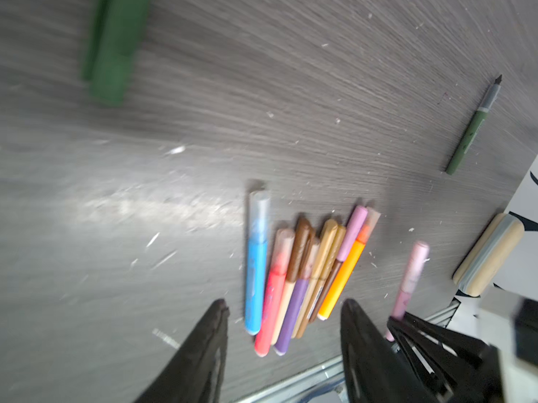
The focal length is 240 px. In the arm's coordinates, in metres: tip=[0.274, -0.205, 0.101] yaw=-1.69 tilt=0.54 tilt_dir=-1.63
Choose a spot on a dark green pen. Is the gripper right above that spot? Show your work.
Dark green pen: at (479, 117)
Spot straight below the gripper: (210, 204)
Gap right in the picture ~ 0.329 m
Gap up in the picture ~ 0.022 m
Picture right, in the arm's axes = (cos(yaw), sin(yaw)) = (cos(-1.69), sin(-1.69)) = (-0.119, -0.993)
Picture up, in the arm's axes = (-sin(yaw), cos(yaw)) = (0.993, -0.119)
Move = gap right * picture right + gap up * picture up = 0.329 * (-0.119, -0.993) + 0.022 * (0.993, -0.119) = (-0.017, -0.329) m
Target = tip + move = (0.274, -0.205) + (-0.017, -0.329) = (0.257, -0.534) m
Distance to move = sqrt((-0.017)**2 + (-0.329)**2) = 0.329 m
Lined up (within 0.02 m)? 0.329 >= 0.02, so no
